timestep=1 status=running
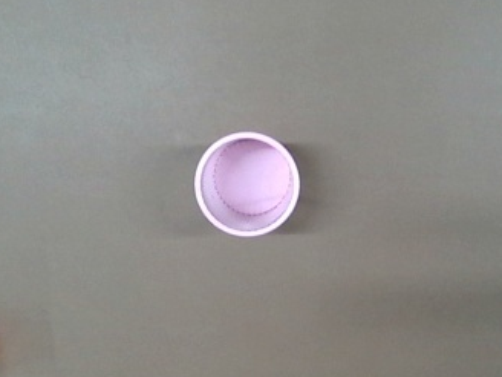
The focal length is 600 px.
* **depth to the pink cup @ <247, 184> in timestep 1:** 0.603 m
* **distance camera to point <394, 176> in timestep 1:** 0.599 m
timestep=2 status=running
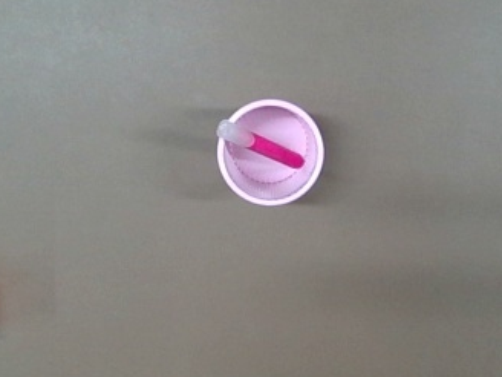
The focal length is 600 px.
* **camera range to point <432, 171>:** 0.602 m
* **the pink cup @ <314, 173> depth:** 0.524 m
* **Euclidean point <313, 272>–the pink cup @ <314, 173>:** 0.138 m
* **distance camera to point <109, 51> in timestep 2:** 0.589 m
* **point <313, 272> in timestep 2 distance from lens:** 0.618 m
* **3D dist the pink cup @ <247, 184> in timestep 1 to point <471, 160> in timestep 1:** 0.230 m
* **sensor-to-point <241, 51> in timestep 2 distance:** 0.587 m
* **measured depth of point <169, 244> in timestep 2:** 0.616 m
